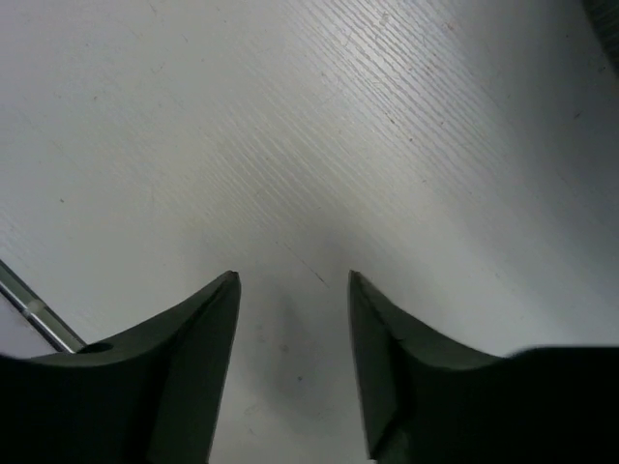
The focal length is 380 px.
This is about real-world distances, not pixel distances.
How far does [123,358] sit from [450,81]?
0.630 feet

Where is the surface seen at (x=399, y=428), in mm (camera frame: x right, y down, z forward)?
(16, 35, 69)

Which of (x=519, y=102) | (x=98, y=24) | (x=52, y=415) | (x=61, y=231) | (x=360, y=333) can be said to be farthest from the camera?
(x=61, y=231)

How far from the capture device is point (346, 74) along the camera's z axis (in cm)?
19.9

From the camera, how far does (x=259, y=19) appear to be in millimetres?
200

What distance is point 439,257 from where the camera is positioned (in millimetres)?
211

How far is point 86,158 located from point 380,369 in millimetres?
228

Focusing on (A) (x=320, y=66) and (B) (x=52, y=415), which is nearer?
(B) (x=52, y=415)

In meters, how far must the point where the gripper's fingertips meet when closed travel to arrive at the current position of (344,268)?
0.08

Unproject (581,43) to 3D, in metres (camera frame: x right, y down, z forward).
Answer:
(0.130, -0.093, 0.180)

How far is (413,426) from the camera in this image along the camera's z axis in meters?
0.06

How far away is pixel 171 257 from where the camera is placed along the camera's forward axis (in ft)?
0.78

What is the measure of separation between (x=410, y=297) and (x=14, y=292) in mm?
267

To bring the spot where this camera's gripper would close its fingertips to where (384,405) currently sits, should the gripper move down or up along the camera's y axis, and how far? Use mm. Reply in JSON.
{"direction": "down", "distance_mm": 19}

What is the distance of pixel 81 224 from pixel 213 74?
5.07 inches

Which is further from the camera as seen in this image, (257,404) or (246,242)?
(257,404)

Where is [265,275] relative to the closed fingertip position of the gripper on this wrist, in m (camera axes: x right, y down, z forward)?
(-0.021, 0.007, 0.081)

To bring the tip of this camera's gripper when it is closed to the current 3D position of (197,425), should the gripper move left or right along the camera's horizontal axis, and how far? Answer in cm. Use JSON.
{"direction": "left", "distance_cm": 2.2}

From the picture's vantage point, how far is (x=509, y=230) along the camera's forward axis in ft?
0.67

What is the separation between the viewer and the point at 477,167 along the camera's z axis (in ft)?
0.65

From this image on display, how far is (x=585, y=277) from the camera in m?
0.20

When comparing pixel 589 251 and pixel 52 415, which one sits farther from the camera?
pixel 589 251

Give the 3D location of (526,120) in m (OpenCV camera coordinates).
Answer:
(0.110, -0.060, 0.190)

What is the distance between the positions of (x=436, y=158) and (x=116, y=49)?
19.1 cm

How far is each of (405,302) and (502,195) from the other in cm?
7.8

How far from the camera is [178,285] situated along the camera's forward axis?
0.24m

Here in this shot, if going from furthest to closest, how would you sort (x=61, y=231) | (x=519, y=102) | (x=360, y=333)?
1. (x=61, y=231)
2. (x=519, y=102)
3. (x=360, y=333)
